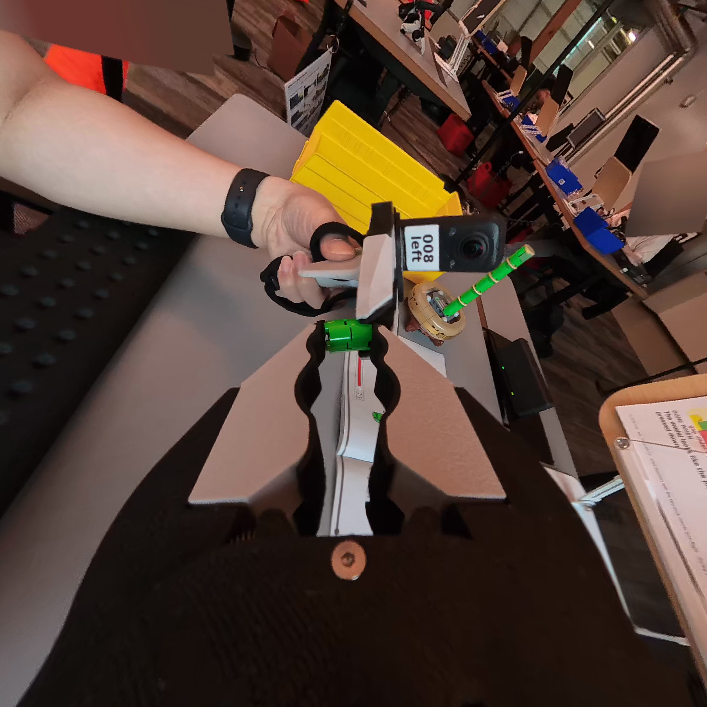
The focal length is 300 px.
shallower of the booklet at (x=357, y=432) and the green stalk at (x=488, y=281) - The booklet.
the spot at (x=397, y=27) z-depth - 142 centimeters.
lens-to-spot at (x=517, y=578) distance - 5 centimeters.
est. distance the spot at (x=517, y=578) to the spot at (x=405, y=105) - 510 centimeters.
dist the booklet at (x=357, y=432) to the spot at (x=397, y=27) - 199 centimeters.
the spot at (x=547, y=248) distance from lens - 244 centimeters.
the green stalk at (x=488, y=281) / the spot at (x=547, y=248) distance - 261 centimeters.
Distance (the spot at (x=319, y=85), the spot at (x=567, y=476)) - 167 centimeters.
